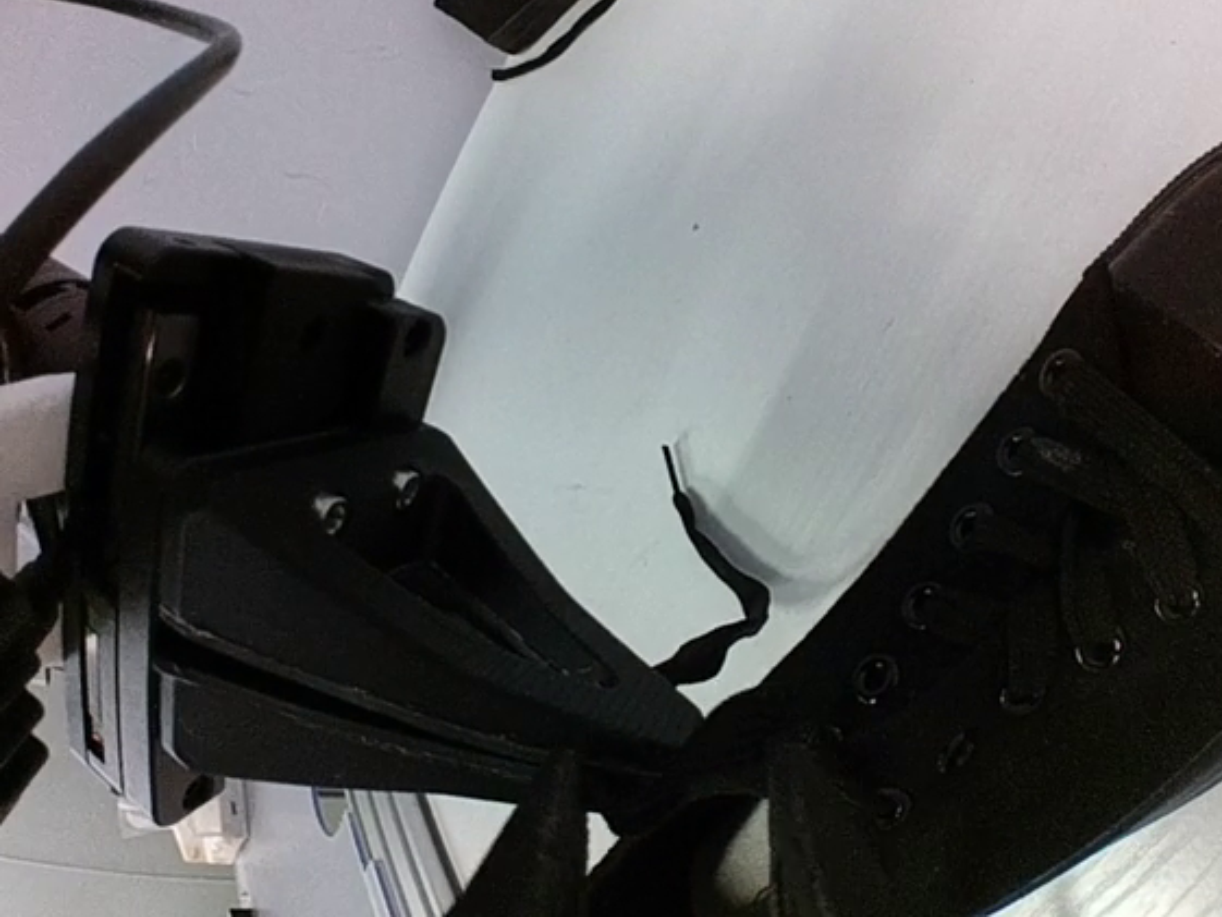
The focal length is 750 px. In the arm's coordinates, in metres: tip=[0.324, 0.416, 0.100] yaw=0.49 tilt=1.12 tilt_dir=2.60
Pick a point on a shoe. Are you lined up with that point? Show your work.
Shoe: pixel (1144, 563)
Where the gripper would land if lowered vertically: (879, 748)
Error right in the image ≈ 0.049 m
Error up in the image ≈ 0.026 m
Image right, in the arm's axes = (cos(yaw), sin(yaw)) = (cos(0.49), sin(0.49)) = (0.882, 0.471)
Image up, in the arm's axes = (-sin(yaw), cos(yaw)) = (-0.471, 0.882)
Move = error right × image right + error up × image up = 0.049 × (0.882, 0.471) + 0.026 × (-0.471, 0.882) = (0.031, 0.046) m
New position = tip + move = (0.324, 0.416) + (0.031, 0.046) = (0.355, 0.462) m
Distance to move = √(0.031² + 0.046²) = 0.055 m
Lined up (within 0.02 m)? 0.055 ≥ 0.02, so no
